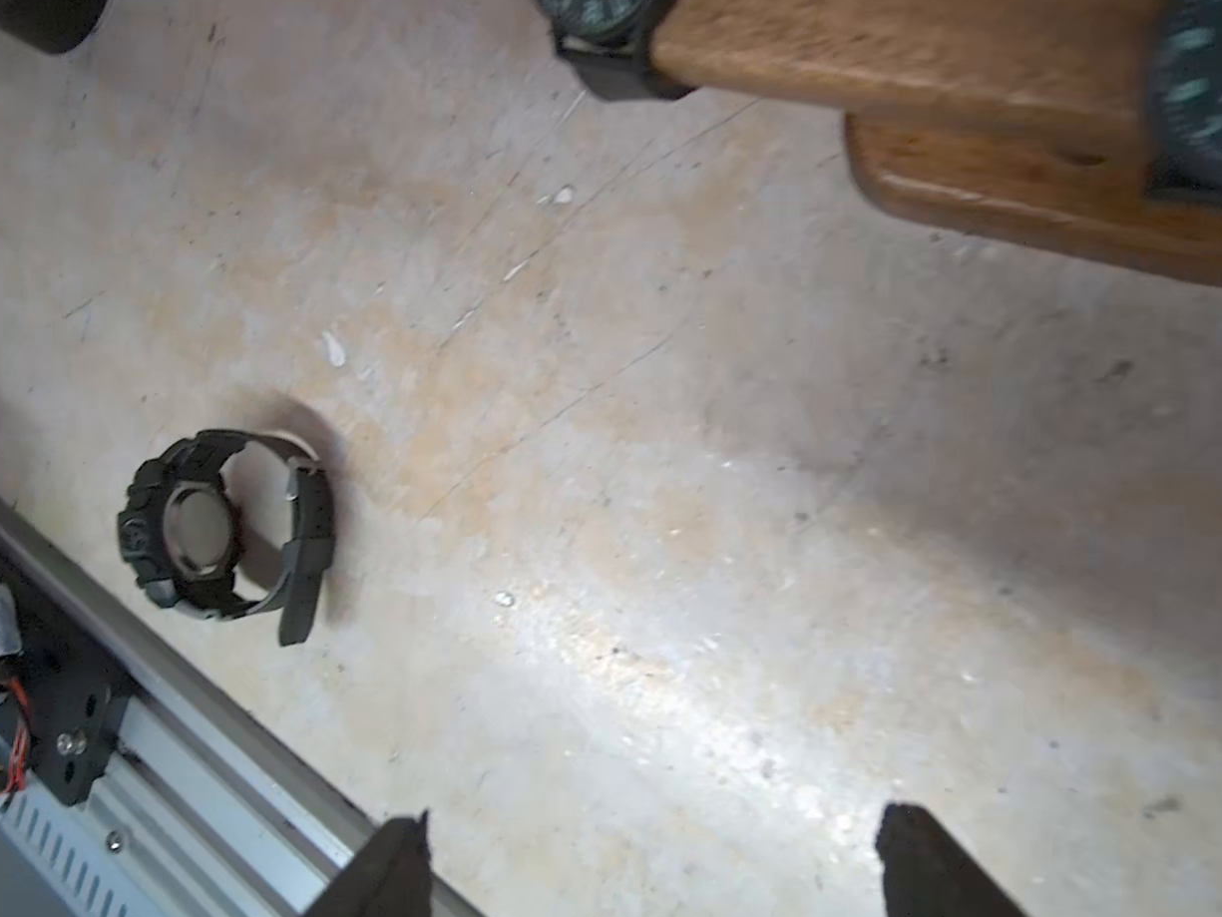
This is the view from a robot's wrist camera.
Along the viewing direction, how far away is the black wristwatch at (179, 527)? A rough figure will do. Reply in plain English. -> I'd estimate 10 inches.
